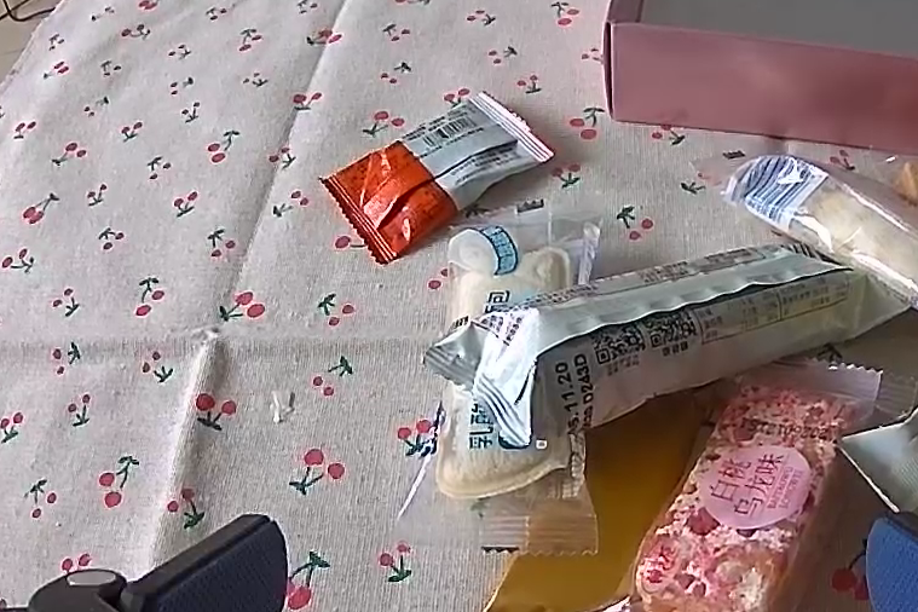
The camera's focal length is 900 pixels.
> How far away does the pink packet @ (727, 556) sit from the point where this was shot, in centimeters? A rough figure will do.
20
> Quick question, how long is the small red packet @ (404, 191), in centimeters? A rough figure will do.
7
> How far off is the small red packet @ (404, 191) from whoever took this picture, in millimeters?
312
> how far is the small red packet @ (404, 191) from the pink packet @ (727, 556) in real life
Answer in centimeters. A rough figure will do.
18
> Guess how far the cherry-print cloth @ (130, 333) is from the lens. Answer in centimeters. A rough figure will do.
29
